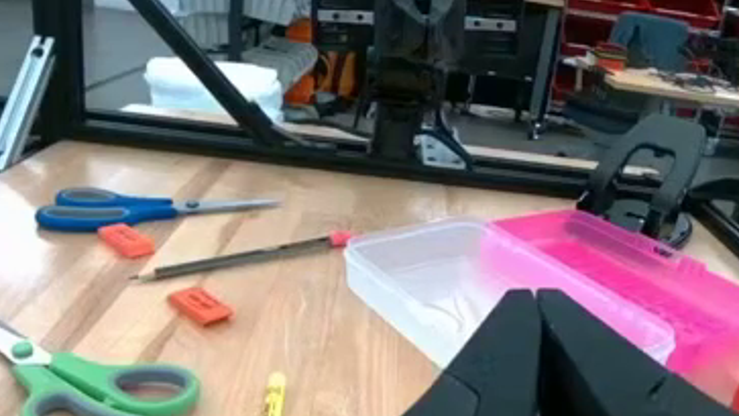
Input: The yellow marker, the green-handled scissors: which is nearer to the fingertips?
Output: yellow marker
